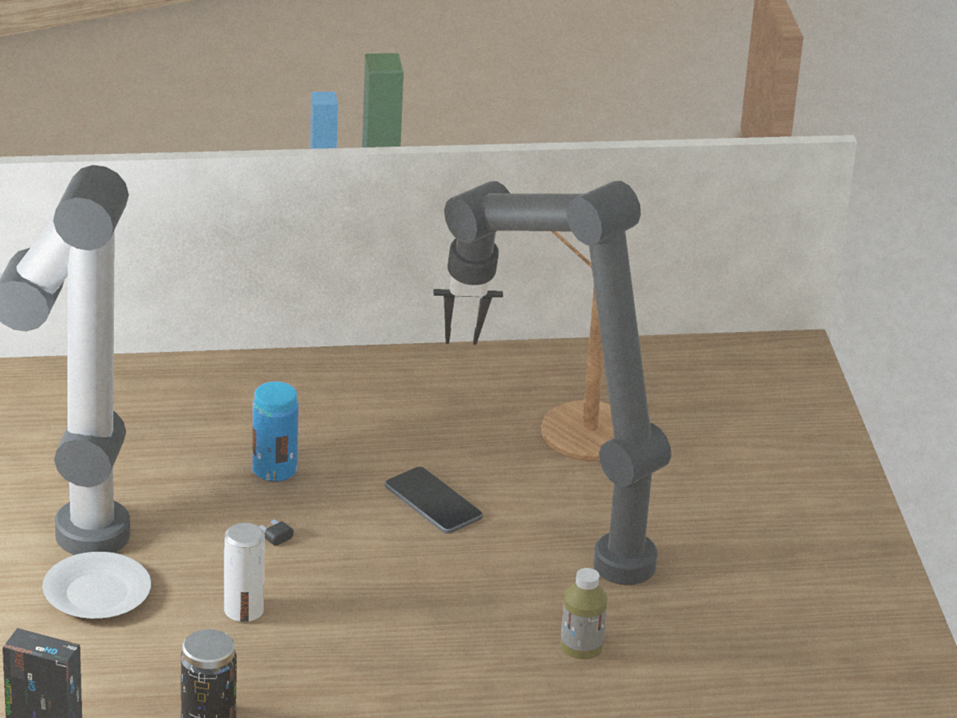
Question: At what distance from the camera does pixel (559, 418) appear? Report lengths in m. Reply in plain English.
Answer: I'd estimate 4.55 m.

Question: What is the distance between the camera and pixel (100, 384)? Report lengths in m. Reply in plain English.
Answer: Pixel (100, 384) sits about 4.11 m away.

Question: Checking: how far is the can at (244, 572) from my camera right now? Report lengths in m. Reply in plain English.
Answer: The camera is 4.09 m from the can at (244, 572).

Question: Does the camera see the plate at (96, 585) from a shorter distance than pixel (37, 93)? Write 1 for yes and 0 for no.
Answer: 1

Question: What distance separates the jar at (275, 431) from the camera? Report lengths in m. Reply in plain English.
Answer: 4.36 m, roughly.

